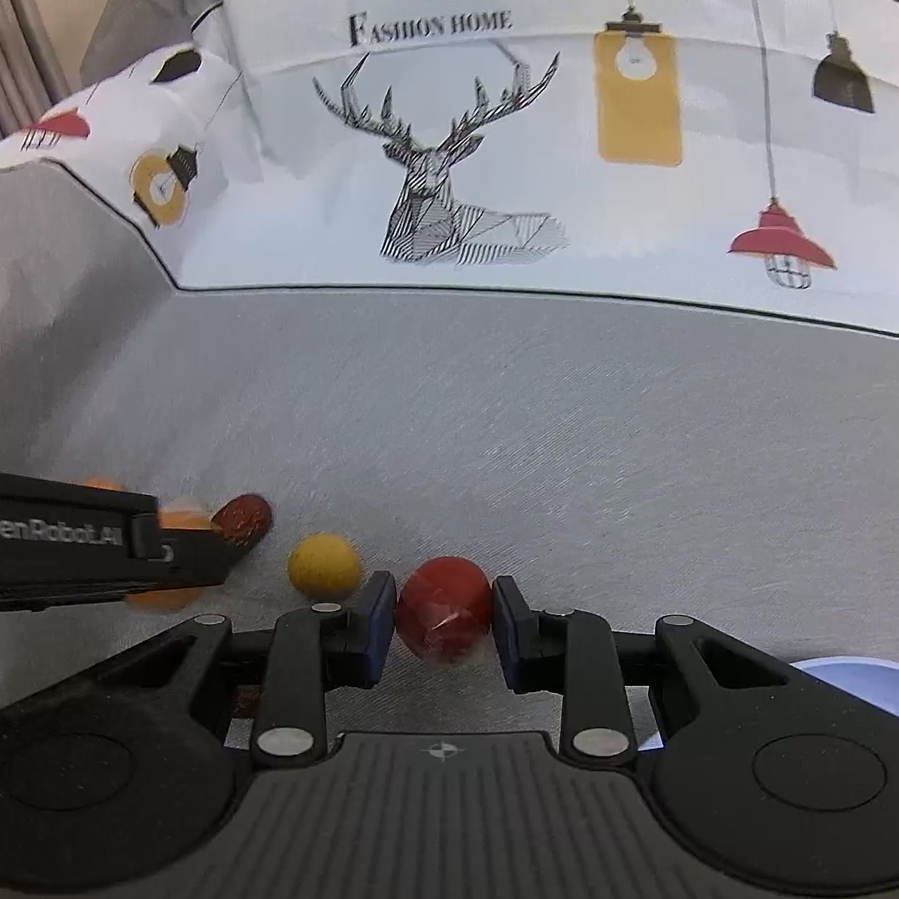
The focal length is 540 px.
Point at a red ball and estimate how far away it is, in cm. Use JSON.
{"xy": [443, 613], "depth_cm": 13.1}
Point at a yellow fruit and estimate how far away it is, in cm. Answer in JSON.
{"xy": [324, 568], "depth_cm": 19.5}
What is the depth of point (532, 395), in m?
0.256
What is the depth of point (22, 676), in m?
0.192
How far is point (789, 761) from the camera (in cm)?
4.7
